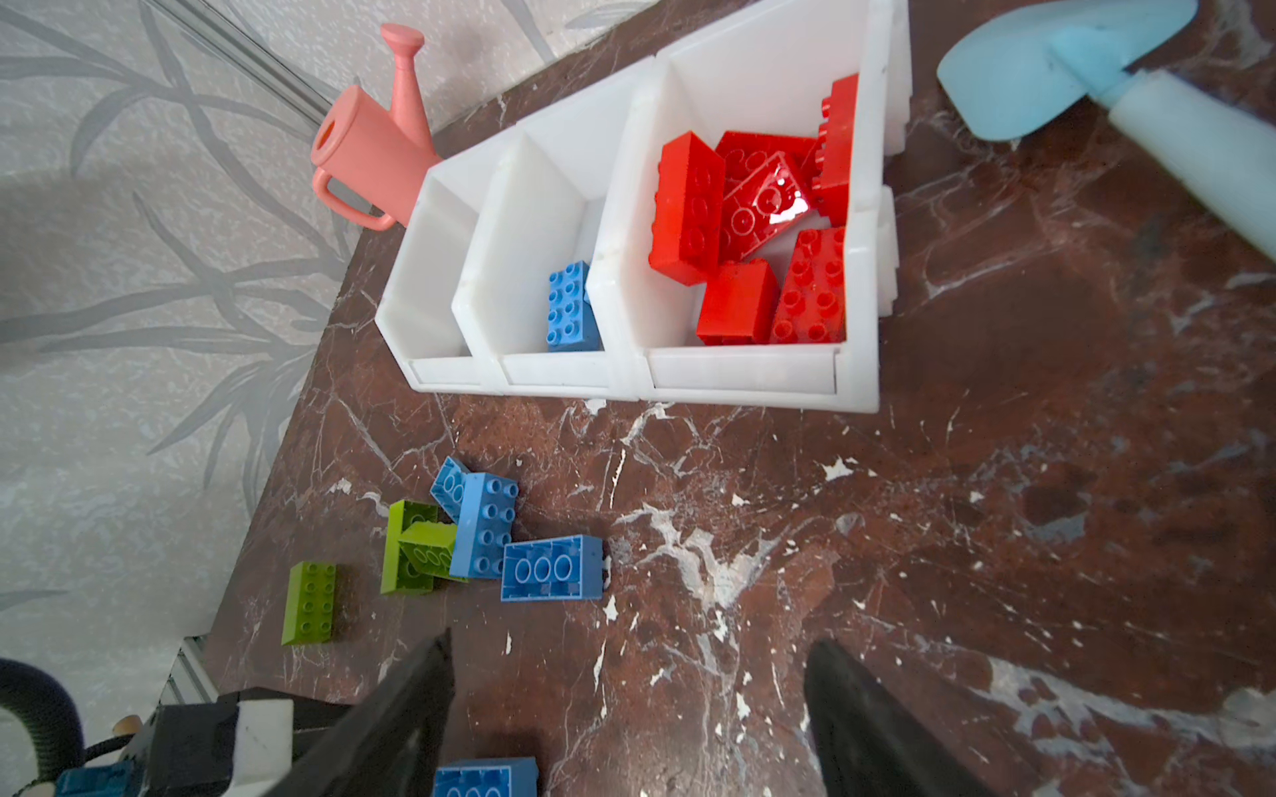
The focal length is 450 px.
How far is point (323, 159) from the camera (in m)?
0.486
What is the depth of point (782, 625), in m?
0.205
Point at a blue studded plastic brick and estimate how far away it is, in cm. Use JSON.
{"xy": [551, 568], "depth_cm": 26.4}
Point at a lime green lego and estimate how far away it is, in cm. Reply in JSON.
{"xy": [312, 576], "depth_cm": 41.8}
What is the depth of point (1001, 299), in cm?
19.5
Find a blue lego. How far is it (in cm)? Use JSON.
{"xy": [485, 521], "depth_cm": 30.4}
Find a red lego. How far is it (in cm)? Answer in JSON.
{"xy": [693, 170], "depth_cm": 22.6}
